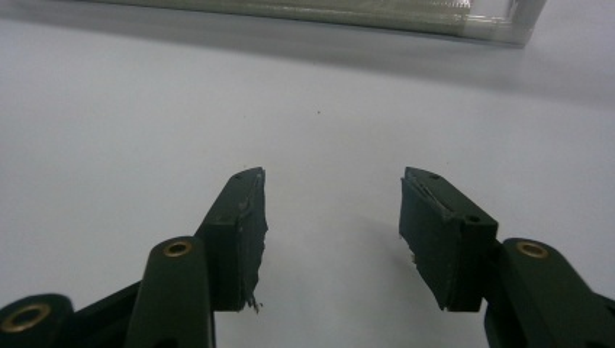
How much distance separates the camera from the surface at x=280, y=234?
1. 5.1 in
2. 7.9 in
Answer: 1
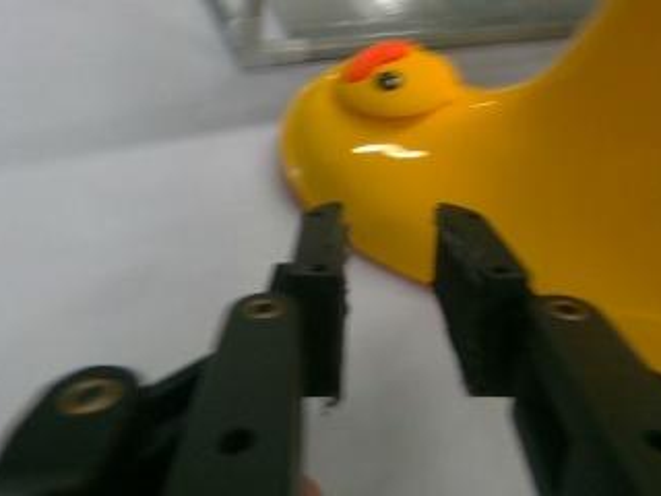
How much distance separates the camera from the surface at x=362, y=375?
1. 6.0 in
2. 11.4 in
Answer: 1
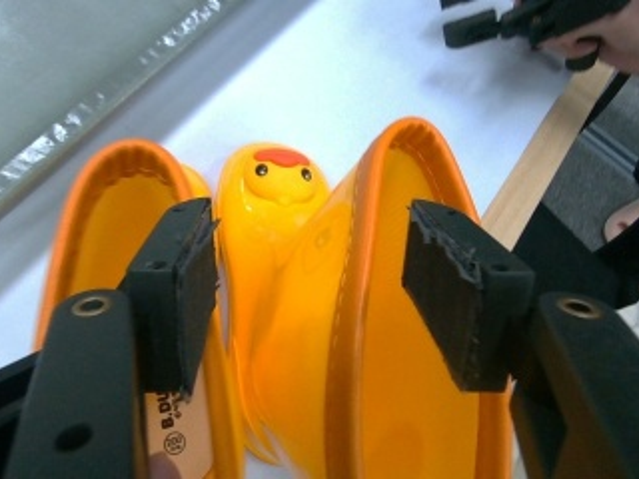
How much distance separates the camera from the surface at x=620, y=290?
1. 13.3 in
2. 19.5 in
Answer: 2
